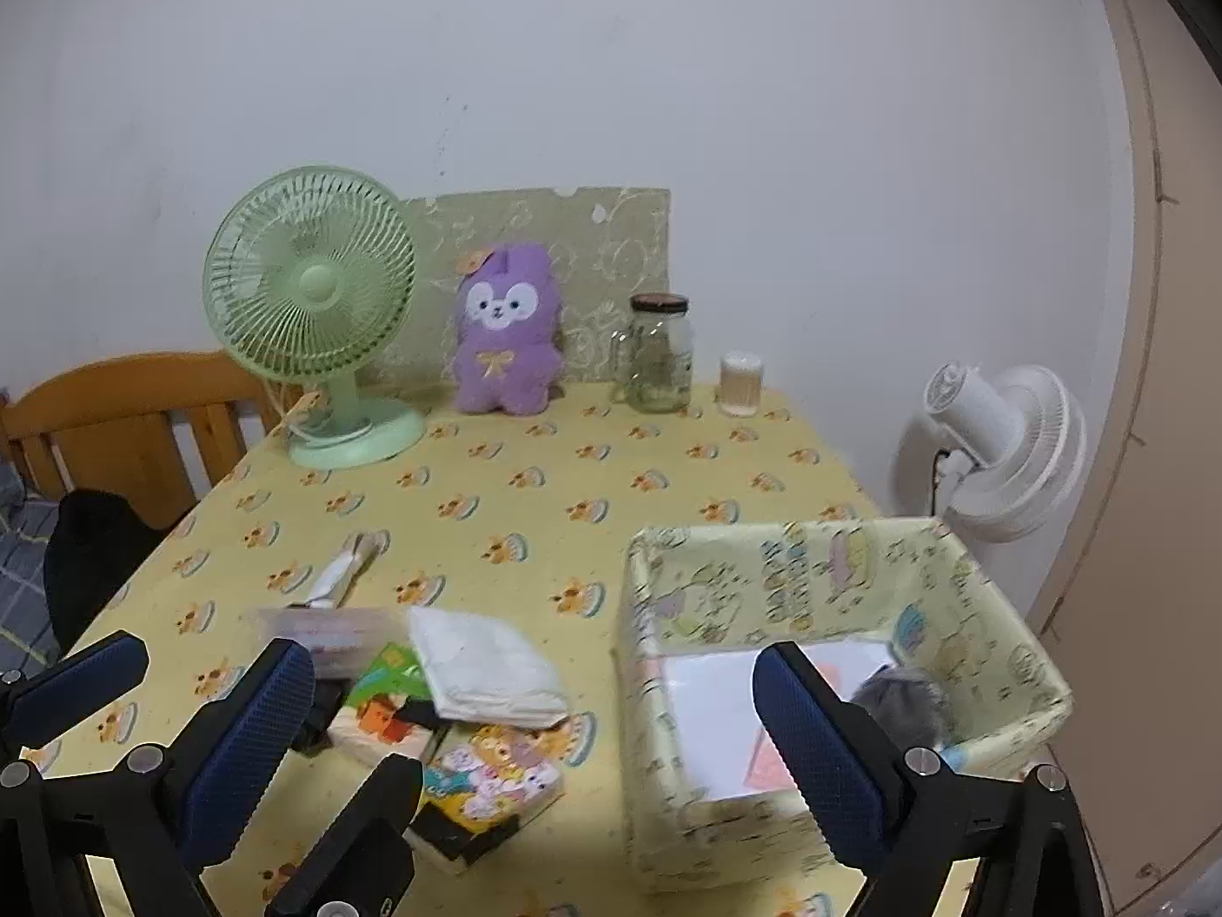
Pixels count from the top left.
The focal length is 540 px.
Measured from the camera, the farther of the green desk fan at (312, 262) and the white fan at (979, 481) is the white fan.
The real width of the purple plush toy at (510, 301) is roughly 4.7 inches.
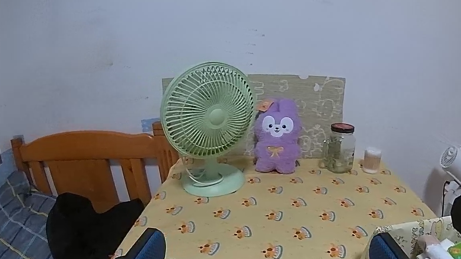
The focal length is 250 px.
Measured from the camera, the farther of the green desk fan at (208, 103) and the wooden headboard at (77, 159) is the wooden headboard.
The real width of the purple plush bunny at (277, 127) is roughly 4.9 inches.
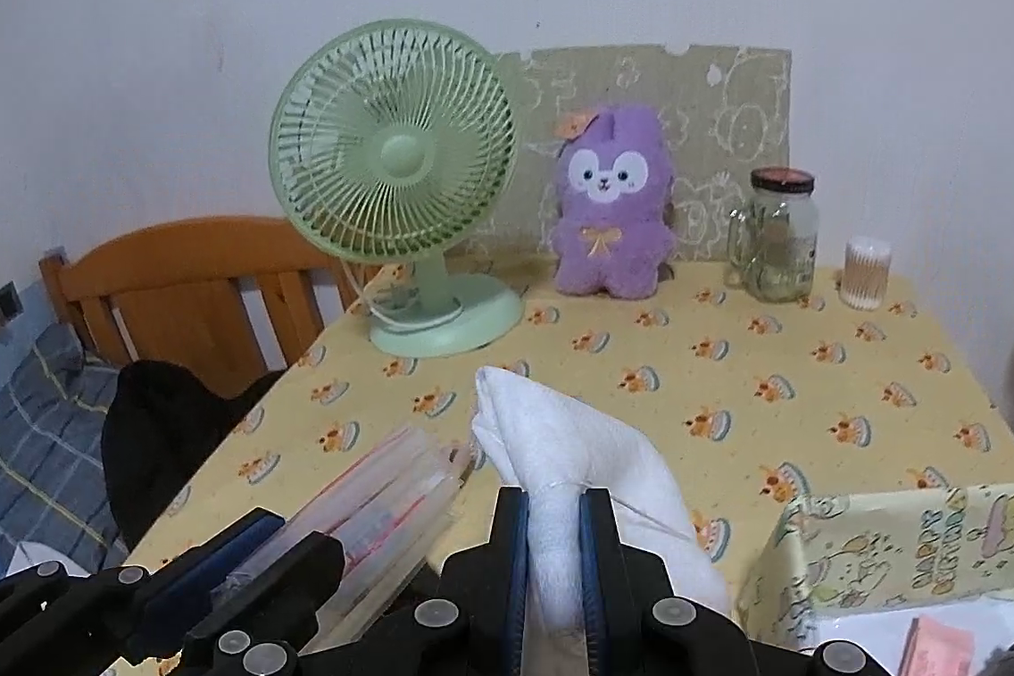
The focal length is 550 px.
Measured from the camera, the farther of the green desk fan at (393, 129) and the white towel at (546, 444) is the green desk fan.
